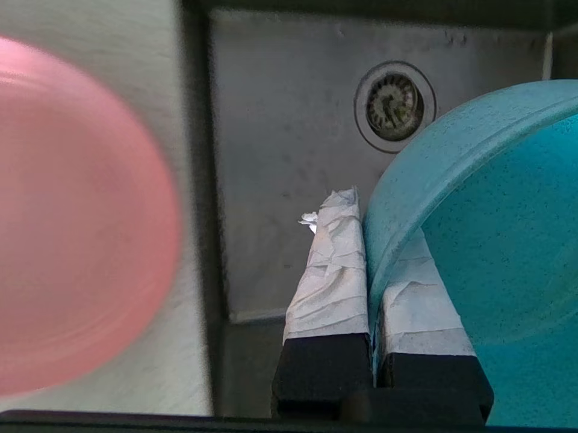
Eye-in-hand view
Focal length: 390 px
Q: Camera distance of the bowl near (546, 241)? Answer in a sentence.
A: The camera sees the bowl near (546, 241) at a depth of 137 mm.
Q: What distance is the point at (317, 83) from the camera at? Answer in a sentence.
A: The point at (317, 83) appears at a camera distance of 491 mm.
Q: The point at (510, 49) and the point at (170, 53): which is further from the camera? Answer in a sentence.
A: Of the point at (510, 49) and the point at (170, 53), the one farther from the camera is the point at (510, 49).
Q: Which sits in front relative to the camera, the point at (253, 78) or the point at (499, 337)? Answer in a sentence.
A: Between the point at (253, 78) and the point at (499, 337), the one closer to the camera is the point at (499, 337).
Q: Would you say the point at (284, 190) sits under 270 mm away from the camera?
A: No.
